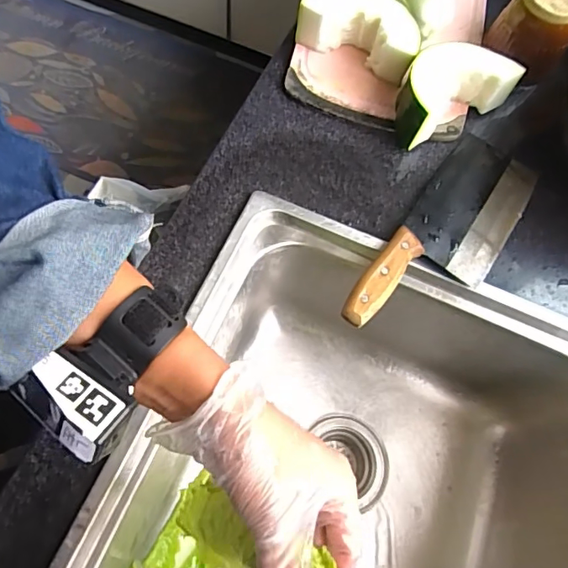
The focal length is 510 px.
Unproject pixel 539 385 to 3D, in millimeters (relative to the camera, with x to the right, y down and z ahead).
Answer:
(283, 109, 595)

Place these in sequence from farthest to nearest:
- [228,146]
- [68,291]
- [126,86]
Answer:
[126,86] → [228,146] → [68,291]

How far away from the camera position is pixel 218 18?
149.9 cm

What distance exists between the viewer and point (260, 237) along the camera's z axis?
1.821ft

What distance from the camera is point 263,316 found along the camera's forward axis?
0.714 meters

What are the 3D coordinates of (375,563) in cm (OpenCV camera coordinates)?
(10.5, 32.1, 64.0)

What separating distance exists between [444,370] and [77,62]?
1.529 m

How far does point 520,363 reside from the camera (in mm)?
592

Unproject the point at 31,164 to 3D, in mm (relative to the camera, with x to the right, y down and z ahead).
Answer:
(-153, -73, 296)

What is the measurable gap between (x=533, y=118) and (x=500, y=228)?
0.851ft

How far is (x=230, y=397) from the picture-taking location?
0.905 ft

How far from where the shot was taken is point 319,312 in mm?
690

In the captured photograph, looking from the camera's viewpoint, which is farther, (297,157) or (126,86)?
(126,86)

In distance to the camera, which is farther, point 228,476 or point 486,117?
point 486,117

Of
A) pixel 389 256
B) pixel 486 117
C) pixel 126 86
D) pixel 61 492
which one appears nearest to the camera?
pixel 61 492

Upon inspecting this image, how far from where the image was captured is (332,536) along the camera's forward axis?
296 millimetres

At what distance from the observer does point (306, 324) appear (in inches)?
28.38

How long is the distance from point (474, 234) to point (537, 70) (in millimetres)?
263

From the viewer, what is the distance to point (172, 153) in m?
1.543

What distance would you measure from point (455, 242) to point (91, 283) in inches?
15.74

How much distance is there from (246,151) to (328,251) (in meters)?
0.155

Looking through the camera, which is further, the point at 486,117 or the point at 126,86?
the point at 126,86

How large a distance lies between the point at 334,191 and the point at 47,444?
0.382m
